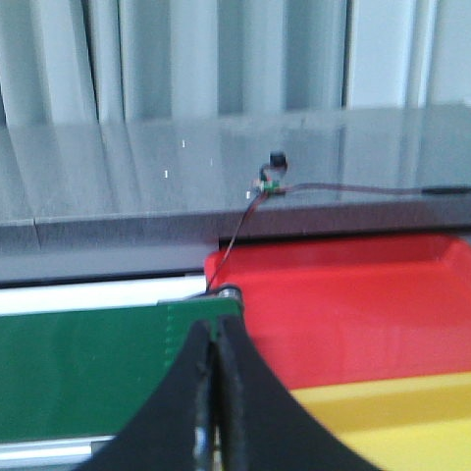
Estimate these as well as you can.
The yellow tray located at (463, 421), left or right of the fingertips, and how much? Roughly is fine. Say it as you would aloud.
=> right by eight inches
Along the gripper's forward direction, how far do the fingertips have left to the yellow tray located at (463, 421)? Roughly is fine. Say it as you would aloud.
=> eight inches
